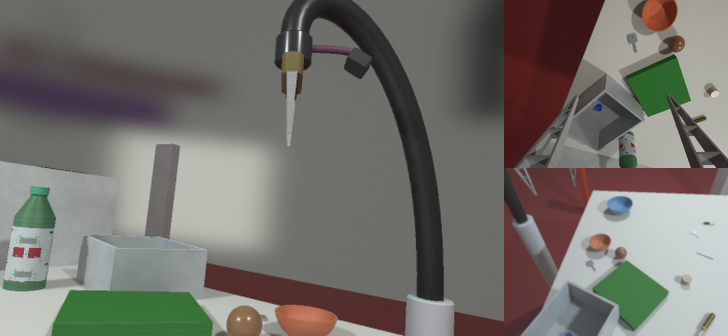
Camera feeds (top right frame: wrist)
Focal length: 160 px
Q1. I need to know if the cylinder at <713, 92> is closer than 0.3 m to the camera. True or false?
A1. false

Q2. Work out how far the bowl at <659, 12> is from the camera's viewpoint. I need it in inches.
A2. 15.2 in

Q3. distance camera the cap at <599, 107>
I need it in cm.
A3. 53.8 cm

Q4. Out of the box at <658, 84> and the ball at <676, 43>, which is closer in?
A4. the ball

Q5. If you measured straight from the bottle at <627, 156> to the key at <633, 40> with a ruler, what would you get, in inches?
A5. 15.1 in

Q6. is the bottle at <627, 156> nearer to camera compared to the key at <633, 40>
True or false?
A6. false

